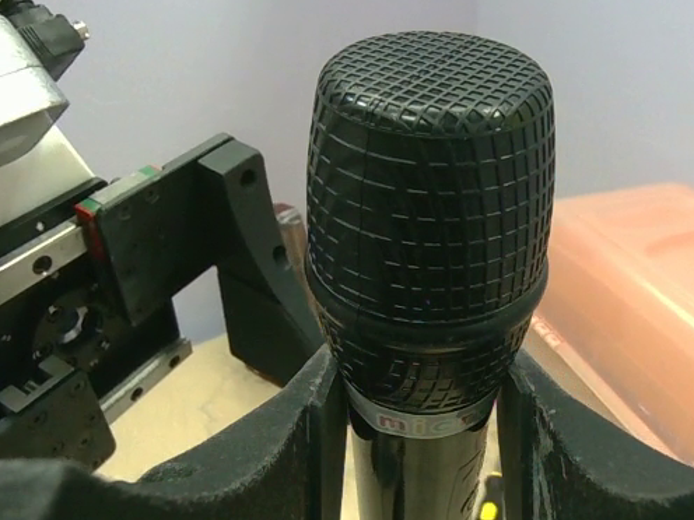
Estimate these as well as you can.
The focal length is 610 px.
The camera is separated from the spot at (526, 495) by 9cm.
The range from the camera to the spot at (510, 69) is 9cm.
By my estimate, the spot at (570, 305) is 54cm from the camera.
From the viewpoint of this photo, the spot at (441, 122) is 8cm away.
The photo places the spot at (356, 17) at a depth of 76cm.
